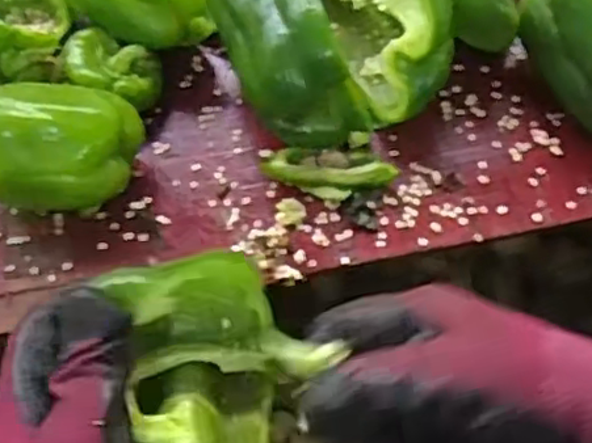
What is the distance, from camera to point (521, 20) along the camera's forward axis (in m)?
0.48

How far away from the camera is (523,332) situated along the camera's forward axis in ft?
0.97

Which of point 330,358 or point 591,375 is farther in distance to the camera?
point 330,358

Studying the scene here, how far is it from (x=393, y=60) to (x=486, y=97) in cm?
7.4

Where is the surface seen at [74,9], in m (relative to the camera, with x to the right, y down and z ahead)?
(-0.144, -0.138, 0.530)

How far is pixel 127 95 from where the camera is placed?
1.629ft

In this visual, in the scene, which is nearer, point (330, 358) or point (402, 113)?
point (330, 358)

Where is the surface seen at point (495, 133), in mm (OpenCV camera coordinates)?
(126, -56, 493)

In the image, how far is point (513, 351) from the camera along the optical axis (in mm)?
288

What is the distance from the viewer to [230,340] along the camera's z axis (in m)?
0.36

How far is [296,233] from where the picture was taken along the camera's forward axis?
1.557 feet

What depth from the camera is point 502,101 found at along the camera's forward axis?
50.2 cm

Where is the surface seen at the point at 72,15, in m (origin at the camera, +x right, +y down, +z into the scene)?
(-0.146, -0.136, 0.534)

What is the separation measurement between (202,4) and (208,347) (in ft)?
0.77

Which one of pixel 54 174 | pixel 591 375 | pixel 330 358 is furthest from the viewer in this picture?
pixel 54 174

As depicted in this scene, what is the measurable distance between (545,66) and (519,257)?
29.2cm

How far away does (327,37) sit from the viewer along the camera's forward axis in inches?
17.33

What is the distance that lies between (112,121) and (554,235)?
0.44 m

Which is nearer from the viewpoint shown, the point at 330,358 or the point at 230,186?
the point at 330,358

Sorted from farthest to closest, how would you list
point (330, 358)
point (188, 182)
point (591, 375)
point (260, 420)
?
point (188, 182) > point (260, 420) > point (330, 358) > point (591, 375)

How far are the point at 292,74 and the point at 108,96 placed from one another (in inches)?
4.32

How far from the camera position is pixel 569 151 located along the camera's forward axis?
18.98 inches

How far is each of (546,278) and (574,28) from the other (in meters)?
0.33
